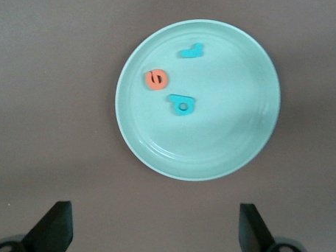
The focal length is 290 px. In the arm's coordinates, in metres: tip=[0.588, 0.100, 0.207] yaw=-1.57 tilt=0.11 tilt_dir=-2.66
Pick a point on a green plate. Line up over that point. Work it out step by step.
Green plate: at (234, 149)
Where the gripper would land: (158, 118)
Offset right in the image ≈ 0.099 m
Offset up in the image ≈ -0.044 m
Image right, in the arm's axes = (cos(yaw), sin(yaw)) = (cos(-1.57), sin(-1.57)) = (0.001, -1.000)
Image up, in the arm's axes = (-sin(yaw), cos(yaw)) = (1.000, 0.001)
Move = offset right × image right + offset up × image up = 0.099 × (0.001, -1.000) + (-0.044) × (1.000, 0.001) = (-0.044, -0.099) m
New position = tip + move = (0.588, 0.100) + (-0.044, -0.099) = (0.544, 0.001) m
Distance to move = √((-0.044)² + (-0.099)²) = 0.108 m
Already lined up (within 0.02 m)? 0.108 ≥ 0.02, so no
